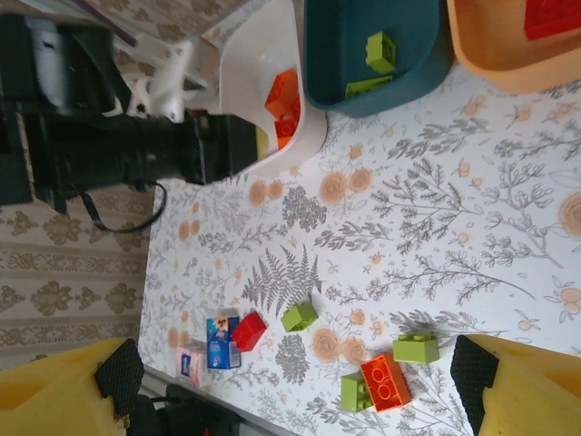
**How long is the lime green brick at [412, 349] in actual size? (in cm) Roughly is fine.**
4

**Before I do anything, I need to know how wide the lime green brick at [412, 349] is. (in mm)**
25

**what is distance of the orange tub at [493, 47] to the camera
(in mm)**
340

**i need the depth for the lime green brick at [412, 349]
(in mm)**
324

